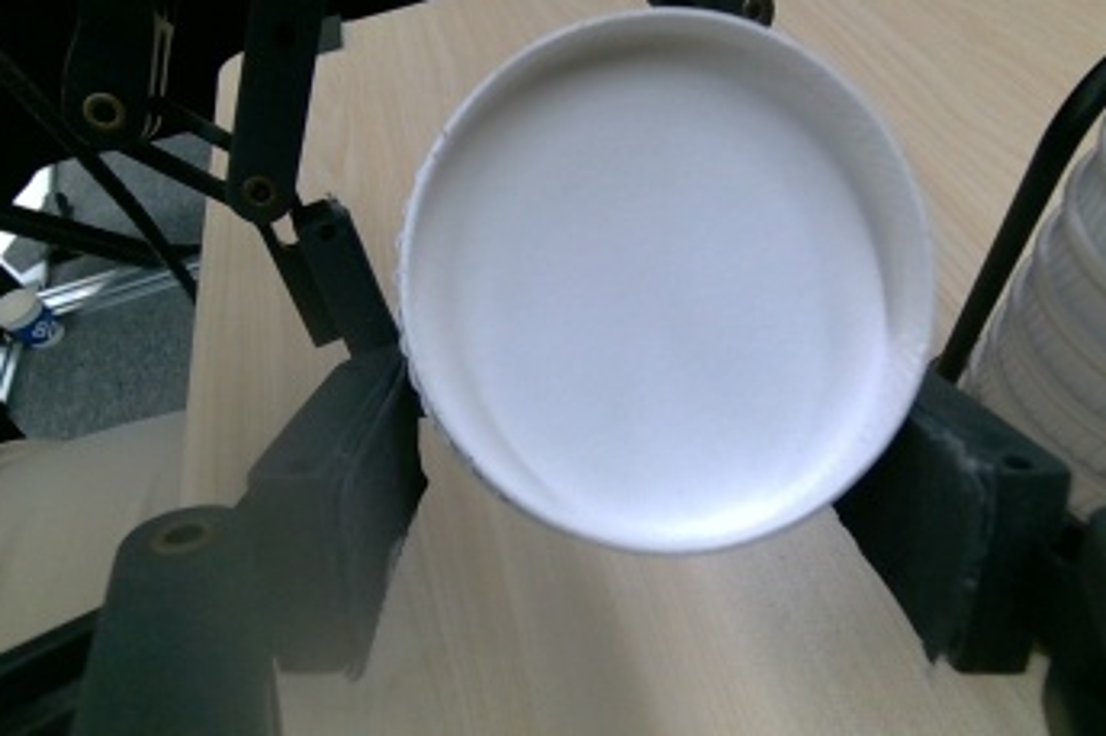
Operator: Quick check: width of the paper cup at [667, 268] (centimetres)? No need to be exact. Leave out the unit.
Robot: 6
